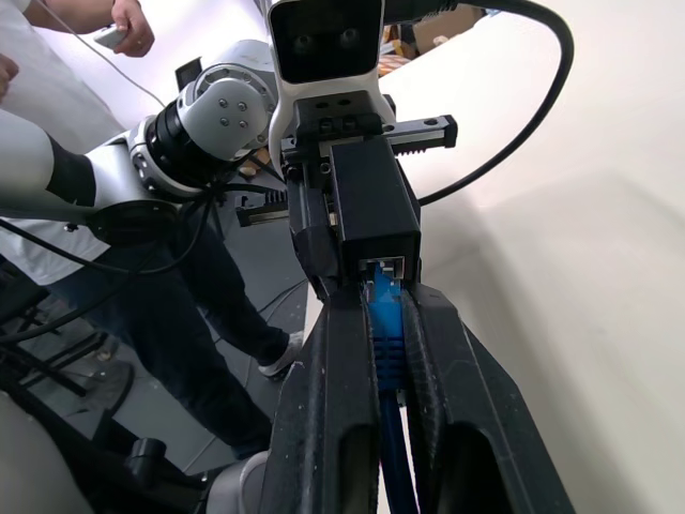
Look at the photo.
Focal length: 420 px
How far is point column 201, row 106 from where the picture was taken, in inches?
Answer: 10.1
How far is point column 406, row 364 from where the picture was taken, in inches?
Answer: 3.2
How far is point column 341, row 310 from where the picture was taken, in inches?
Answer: 3.0
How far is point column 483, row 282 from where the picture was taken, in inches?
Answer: 9.8
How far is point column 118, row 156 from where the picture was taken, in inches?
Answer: 11.7
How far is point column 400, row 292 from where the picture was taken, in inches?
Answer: 3.7
